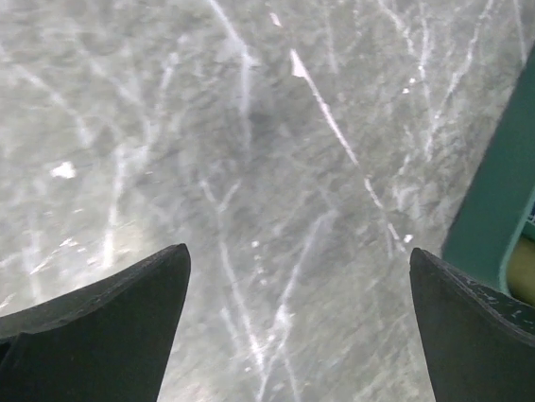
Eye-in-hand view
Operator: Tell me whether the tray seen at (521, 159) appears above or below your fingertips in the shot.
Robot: above
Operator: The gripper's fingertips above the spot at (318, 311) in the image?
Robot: yes
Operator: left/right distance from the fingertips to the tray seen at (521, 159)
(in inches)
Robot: right by 6.3 in
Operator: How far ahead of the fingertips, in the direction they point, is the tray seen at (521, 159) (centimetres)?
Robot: 14.3 cm
